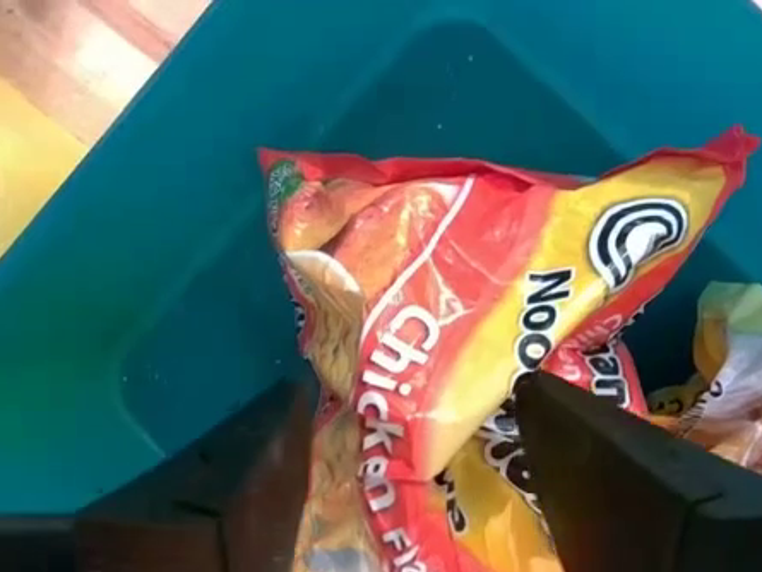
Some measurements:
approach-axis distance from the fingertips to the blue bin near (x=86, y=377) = 5.9 centimeters
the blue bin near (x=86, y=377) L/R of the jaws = left
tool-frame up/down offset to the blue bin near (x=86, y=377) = down by 2.6 centimeters
